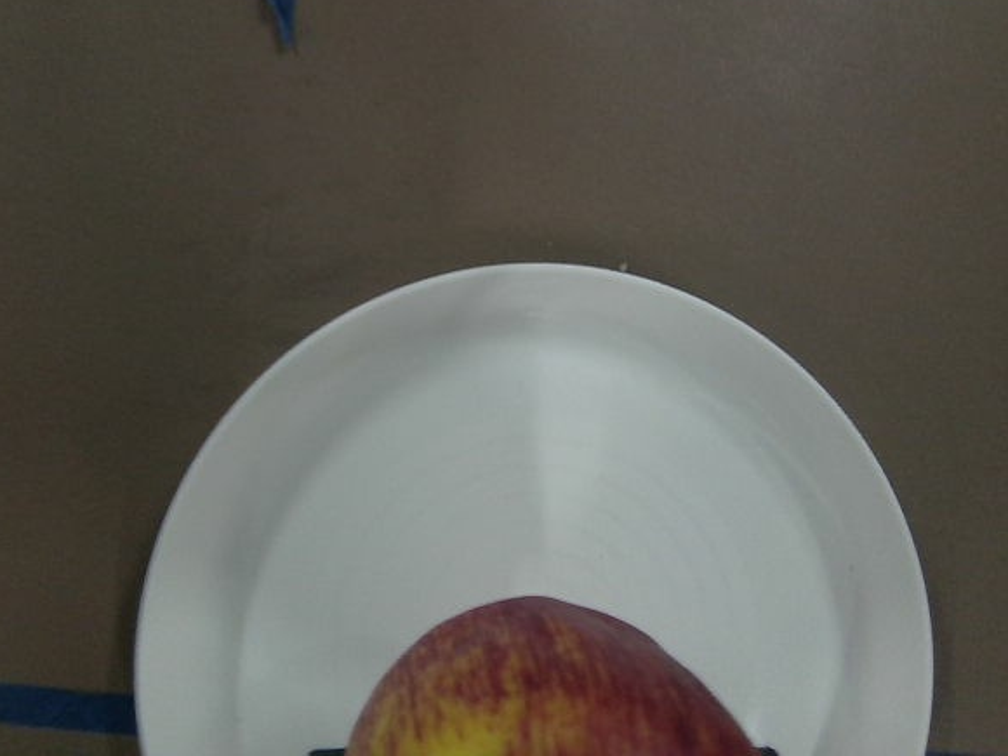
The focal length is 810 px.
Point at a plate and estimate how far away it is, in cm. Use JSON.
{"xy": [581, 435], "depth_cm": 20.6}
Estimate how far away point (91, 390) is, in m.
0.204
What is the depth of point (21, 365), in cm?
20.3
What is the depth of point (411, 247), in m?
0.211
